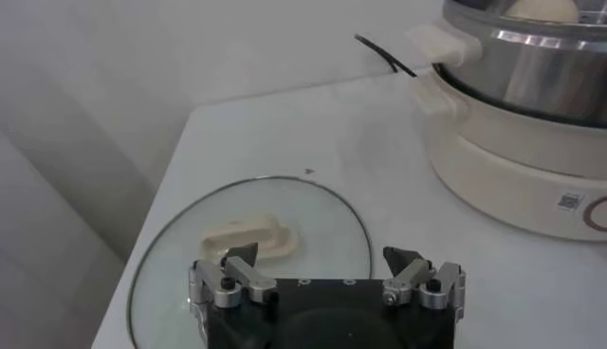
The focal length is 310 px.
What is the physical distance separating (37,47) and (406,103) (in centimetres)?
69.1

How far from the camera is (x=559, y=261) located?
0.322m

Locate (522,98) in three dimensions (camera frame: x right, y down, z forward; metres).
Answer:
(0.193, -0.069, 0.275)

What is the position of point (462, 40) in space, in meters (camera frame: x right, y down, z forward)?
(0.146, -0.126, 0.287)

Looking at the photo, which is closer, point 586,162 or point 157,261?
point 586,162

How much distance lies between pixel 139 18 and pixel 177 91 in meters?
0.147

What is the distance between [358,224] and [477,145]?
0.163 meters

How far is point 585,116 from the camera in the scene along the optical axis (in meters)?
0.252

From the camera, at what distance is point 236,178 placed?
1.619ft

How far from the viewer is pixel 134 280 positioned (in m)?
0.369

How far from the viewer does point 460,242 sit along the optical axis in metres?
0.356

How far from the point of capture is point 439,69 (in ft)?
1.162

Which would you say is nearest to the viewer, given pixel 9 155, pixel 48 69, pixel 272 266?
pixel 272 266

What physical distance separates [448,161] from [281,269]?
24.7 centimetres

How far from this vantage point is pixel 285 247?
34.0 cm

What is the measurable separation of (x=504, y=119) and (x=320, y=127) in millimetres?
319

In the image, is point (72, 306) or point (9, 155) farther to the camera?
point (72, 306)

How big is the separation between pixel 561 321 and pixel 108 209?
947 millimetres

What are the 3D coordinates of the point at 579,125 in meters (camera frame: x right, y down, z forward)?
(0.227, -0.042, 0.256)

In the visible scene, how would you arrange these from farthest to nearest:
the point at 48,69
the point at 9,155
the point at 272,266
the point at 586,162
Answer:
the point at 48,69
the point at 9,155
the point at 272,266
the point at 586,162

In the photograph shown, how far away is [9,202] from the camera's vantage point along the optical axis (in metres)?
0.530

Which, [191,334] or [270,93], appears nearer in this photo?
[191,334]

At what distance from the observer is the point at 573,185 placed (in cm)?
29.1
